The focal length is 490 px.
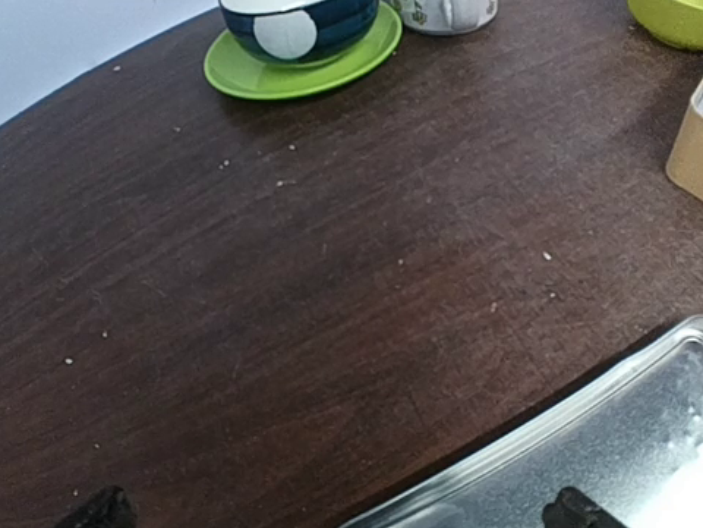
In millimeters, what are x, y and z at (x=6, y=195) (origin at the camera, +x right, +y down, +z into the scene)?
(-284, -57, 335)

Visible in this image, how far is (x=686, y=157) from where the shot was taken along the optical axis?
21.8cm

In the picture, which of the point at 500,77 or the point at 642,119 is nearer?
the point at 642,119

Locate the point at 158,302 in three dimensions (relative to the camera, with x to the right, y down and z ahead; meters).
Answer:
(-0.102, 0.020, 0.246)

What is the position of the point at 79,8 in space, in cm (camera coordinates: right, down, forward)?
(-27.4, -26.2, 40.3)

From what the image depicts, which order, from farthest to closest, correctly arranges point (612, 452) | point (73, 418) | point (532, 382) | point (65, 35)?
point (65, 35) > point (73, 418) > point (532, 382) > point (612, 452)

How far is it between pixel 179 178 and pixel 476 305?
0.200 m

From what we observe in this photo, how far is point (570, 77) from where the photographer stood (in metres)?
0.298

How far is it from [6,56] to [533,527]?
57.7 cm

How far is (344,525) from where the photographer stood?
0.165m

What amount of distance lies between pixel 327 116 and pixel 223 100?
89 mm

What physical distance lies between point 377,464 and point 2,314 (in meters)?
0.253

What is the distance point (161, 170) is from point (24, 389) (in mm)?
165

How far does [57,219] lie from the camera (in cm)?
30.3

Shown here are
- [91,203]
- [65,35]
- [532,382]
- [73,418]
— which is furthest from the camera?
[65,35]

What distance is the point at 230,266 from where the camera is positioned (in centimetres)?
25.2

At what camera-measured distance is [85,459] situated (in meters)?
0.201

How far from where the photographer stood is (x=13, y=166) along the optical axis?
359 mm

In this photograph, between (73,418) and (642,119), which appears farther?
(642,119)

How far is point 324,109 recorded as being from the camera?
314 mm

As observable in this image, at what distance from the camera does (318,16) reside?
27.7cm

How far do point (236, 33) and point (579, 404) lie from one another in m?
0.297
